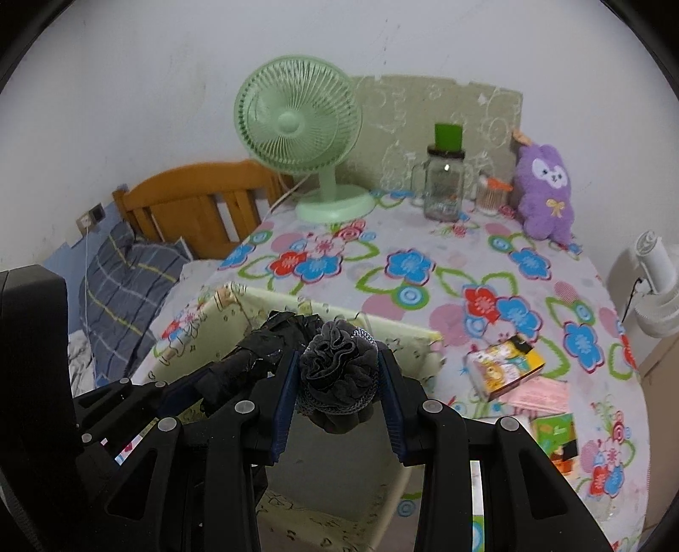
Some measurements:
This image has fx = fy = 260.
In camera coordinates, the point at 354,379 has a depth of 4 inches.
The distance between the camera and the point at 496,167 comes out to 18 inches.
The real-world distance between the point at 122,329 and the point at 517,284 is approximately 40 inches.
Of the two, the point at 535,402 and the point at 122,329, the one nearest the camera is the point at 535,402.
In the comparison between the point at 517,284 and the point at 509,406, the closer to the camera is the point at 509,406.
